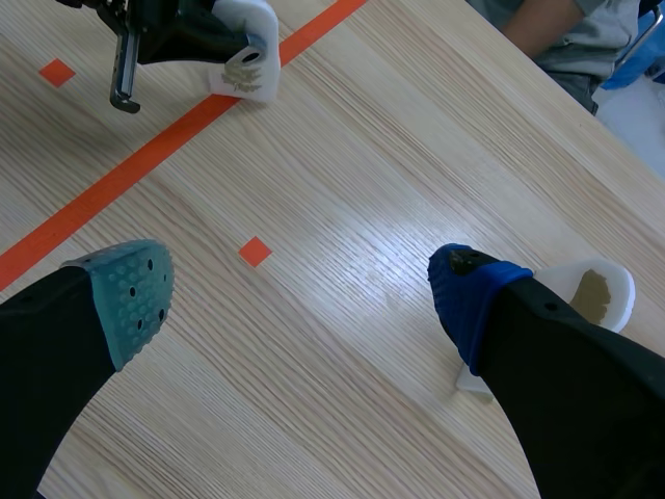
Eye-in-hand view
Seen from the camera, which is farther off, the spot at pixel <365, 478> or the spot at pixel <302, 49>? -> The spot at pixel <302, 49>
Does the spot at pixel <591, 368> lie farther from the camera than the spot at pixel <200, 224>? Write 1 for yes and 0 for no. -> 0
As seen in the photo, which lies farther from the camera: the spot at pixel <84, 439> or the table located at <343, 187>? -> The table located at <343, 187>
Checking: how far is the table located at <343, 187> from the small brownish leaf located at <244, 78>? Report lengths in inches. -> 4.9 inches
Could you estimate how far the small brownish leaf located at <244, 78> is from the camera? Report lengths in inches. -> 13.1 inches
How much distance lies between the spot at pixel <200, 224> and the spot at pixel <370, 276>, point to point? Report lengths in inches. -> 5.8 inches
